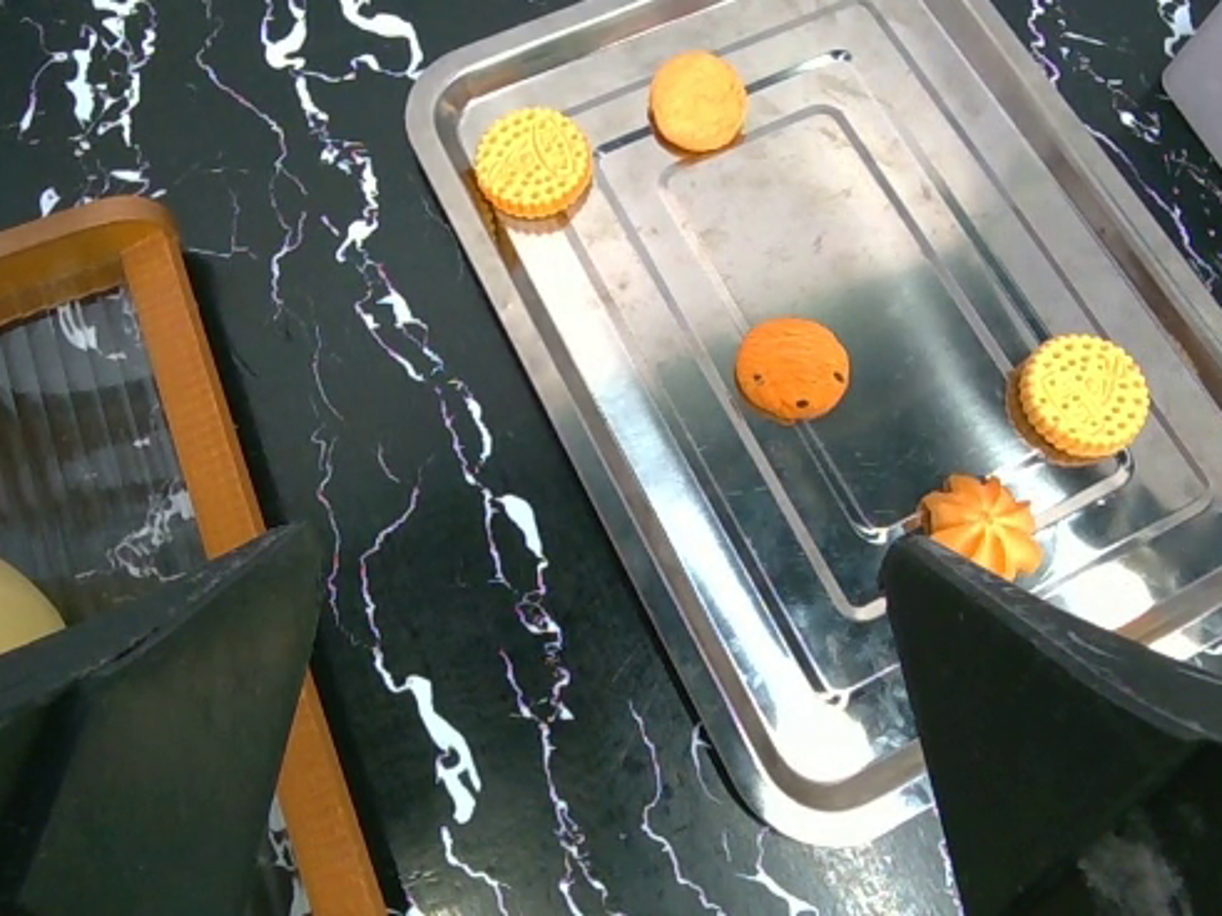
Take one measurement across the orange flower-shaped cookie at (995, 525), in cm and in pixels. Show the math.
Real size: about 4.3 cm
Edges: (935, 493), (1042, 551)
Size in the image = sqrt((1042 - 935)^2 + (551 - 493)^2) = 122 px
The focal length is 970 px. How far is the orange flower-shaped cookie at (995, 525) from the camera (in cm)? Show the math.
Depth = focal length * real size / size in the image = 970 * 4.3 / 122 = 34.2 cm
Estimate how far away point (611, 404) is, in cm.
37.6
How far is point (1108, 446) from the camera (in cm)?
36.5
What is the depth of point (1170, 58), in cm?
43.7
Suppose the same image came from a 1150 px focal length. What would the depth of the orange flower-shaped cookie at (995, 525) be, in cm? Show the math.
Depth = focal length * real size / size in the image = 1150 * 4.3 / 122 = 40.5 cm
